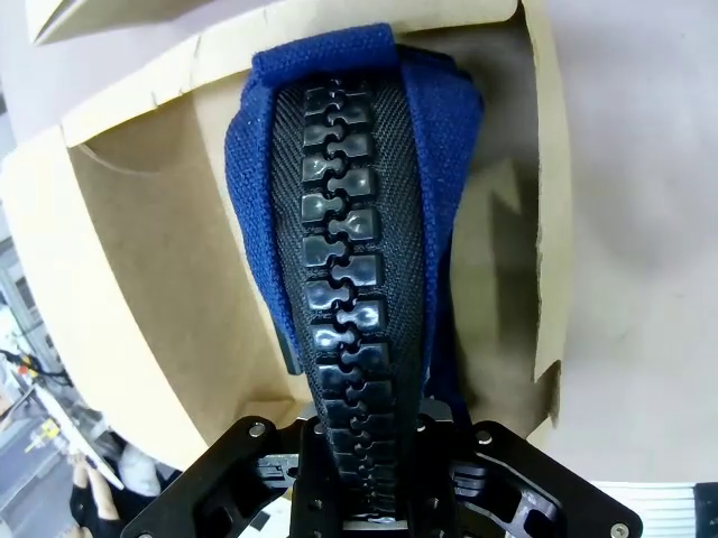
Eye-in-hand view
**Question:** Check which of the spot at pixel (412, 144) and the spot at pixel (294, 404) is farther from the camera.
**Answer:** The spot at pixel (294, 404)

**Question:** Check which of the spot at pixel (609, 140) and the spot at pixel (180, 68) is farther from the camera.
**Answer:** The spot at pixel (609, 140)

**Question:** Check which of the spot at pixel (186, 415) and the spot at pixel (318, 72) is farther from the camera.
**Answer:** The spot at pixel (186, 415)

**Question:** Work out how far the spot at pixel (154, 395) is from the camera's viewpoint. Use inches.
**Answer:** 9 inches

**Question:** Distance between the spot at pixel (294, 404) and the spot at pixel (318, 72) please
Use inches.
**Answer:** 11 inches

